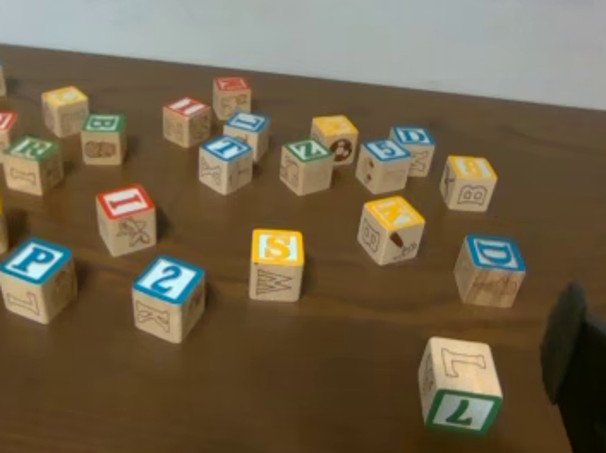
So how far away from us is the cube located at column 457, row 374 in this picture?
25.8 centimetres.
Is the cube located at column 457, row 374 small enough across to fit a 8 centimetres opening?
Yep.
